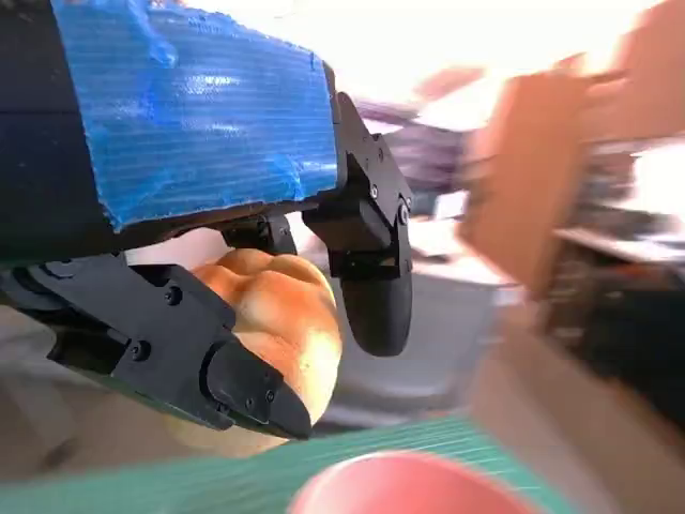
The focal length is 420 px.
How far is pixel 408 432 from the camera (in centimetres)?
53.8

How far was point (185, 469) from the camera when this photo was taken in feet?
1.312

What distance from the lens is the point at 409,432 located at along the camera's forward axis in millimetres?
539

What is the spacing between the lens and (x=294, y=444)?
1.519 ft

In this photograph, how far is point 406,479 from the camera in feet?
1.139

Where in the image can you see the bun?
(279,321)

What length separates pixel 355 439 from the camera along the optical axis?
502 millimetres

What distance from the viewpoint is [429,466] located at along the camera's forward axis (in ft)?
1.129
